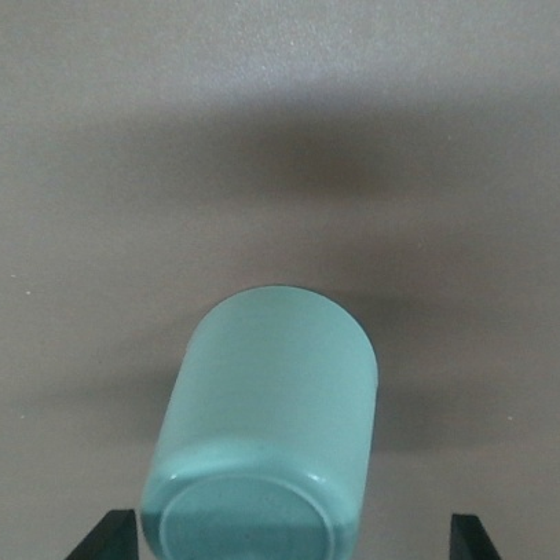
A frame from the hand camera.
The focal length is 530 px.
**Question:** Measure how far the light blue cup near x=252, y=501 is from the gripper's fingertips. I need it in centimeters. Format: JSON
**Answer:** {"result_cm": 4.2}

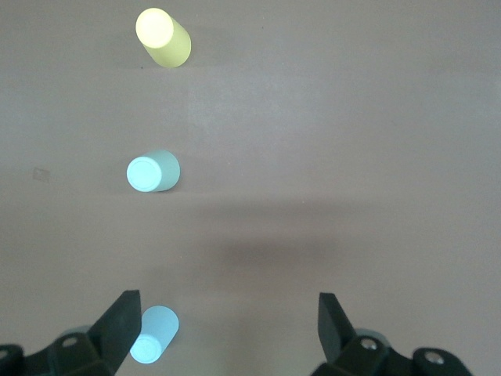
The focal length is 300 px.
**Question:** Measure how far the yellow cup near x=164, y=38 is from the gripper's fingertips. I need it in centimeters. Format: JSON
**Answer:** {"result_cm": 42.0}

